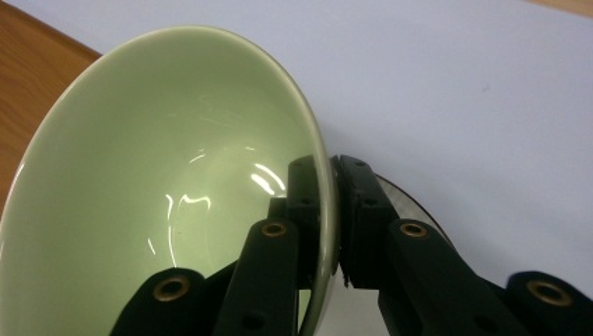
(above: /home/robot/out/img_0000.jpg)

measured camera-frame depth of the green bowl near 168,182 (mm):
173
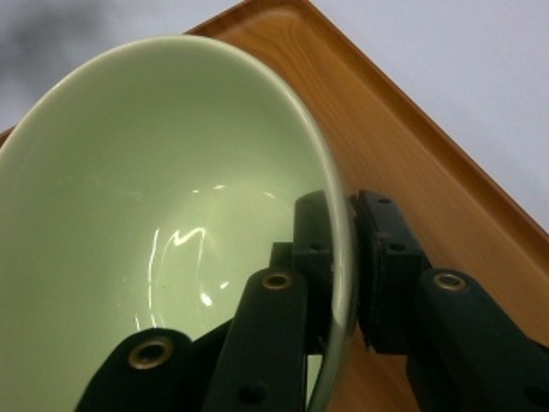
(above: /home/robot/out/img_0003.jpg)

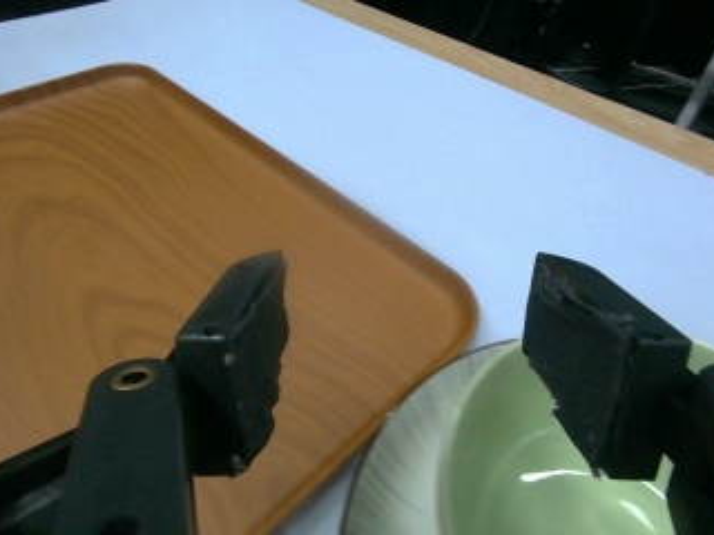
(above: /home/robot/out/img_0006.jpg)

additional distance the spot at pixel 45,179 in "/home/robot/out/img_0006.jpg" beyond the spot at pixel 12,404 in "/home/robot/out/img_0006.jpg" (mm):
107
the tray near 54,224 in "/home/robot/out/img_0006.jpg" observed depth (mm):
283
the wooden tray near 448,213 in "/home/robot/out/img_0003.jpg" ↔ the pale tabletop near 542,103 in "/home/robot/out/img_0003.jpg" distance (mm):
88
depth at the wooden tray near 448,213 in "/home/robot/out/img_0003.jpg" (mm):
176
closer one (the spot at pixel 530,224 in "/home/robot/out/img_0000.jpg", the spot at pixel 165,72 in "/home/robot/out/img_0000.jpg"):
spot at pixel 165,72 in "/home/robot/out/img_0000.jpg"
